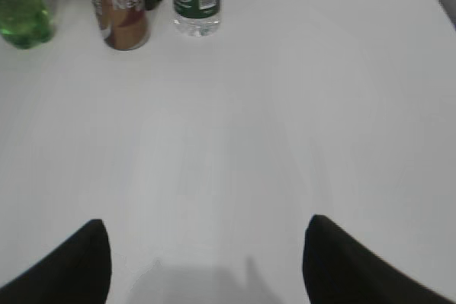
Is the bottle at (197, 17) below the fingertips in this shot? No.
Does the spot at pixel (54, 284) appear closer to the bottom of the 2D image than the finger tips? Yes.
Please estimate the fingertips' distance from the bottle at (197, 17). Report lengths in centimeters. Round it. 29 centimeters from the fingertips.
